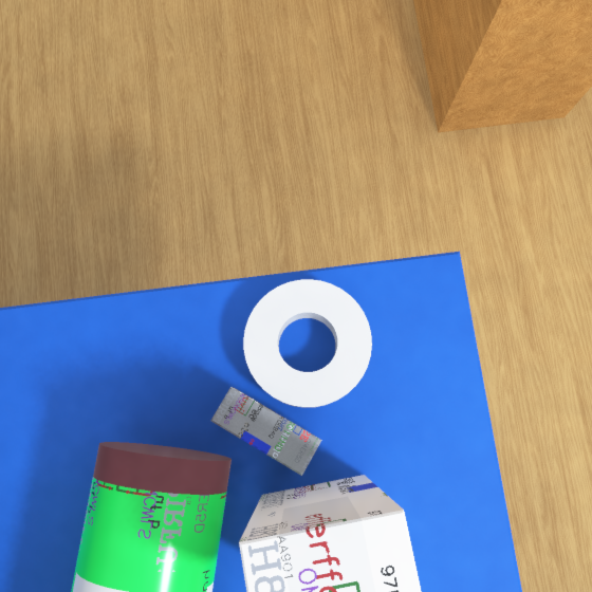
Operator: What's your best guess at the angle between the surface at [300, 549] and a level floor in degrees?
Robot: 0
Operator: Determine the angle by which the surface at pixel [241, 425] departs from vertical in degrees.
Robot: 90
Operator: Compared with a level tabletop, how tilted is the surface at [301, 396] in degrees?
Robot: 0
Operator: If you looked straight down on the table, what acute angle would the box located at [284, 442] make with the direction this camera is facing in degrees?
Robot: 58
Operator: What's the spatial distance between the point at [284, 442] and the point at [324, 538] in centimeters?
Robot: 10.4
